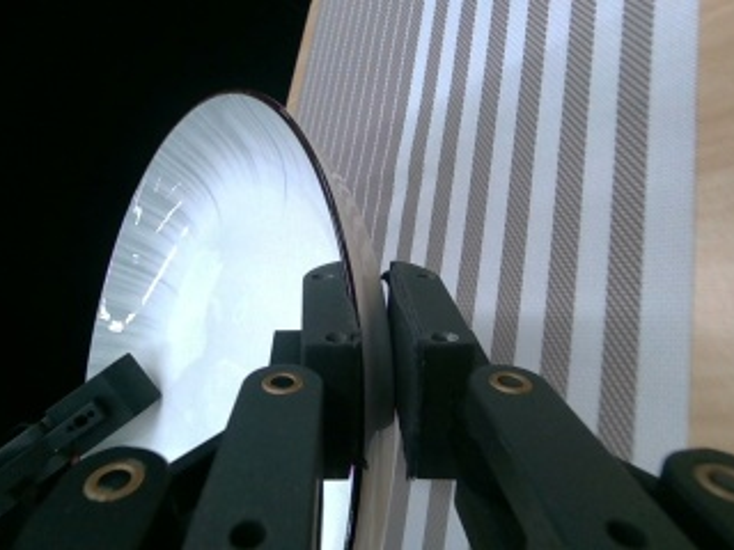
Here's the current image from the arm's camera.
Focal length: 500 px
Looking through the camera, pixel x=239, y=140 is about 16.0 cm away.
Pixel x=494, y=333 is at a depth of 21.5 cm.
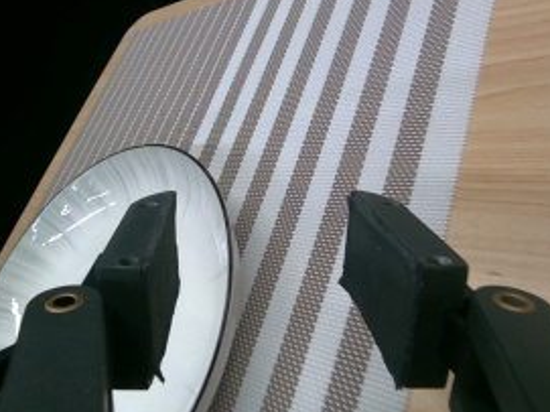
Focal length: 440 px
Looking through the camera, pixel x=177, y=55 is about 32.9 cm away.
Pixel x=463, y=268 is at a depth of 7.3 cm.
